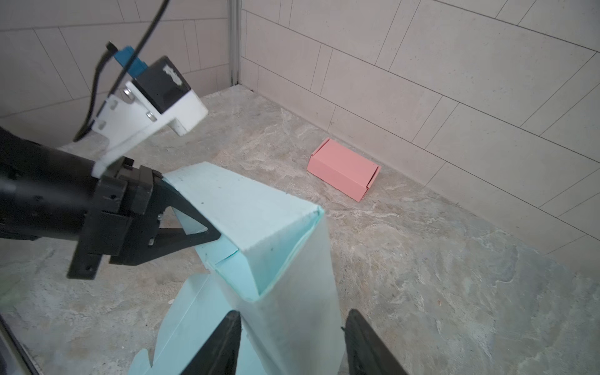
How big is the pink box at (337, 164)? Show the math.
True size ≈ 15.4 cm
Edge pixels: (314, 150), (371, 185)
Size in pixels = √((371 - 314)² + (185 - 150)²) = 67 px
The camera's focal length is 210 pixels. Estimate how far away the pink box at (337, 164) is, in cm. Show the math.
Depth = focal length × true size / size in pixels = 210 × 15.4 / 67 = 48.3 cm
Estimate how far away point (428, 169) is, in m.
0.588
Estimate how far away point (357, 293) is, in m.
0.362
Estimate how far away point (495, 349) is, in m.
0.346
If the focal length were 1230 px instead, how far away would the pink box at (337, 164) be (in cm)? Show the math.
Depth = focal length × true size / size in pixels = 1230 × 15.4 / 67 = 282.7 cm
